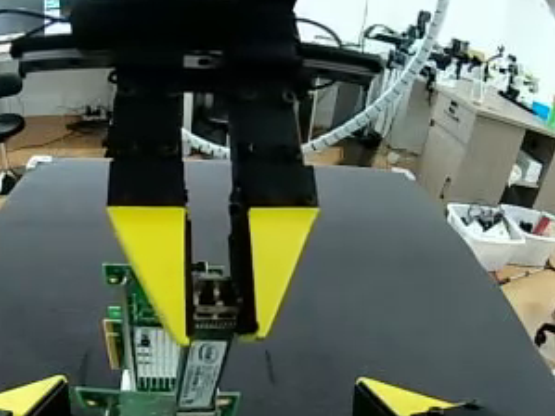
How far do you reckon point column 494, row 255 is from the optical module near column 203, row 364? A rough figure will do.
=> 201 cm.
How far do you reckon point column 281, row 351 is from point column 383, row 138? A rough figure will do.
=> 247 cm.
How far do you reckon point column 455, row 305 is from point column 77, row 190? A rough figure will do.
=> 54 cm.
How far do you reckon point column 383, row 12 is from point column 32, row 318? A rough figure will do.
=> 308 cm.
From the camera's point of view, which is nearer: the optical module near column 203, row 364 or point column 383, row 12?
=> The optical module near column 203, row 364.
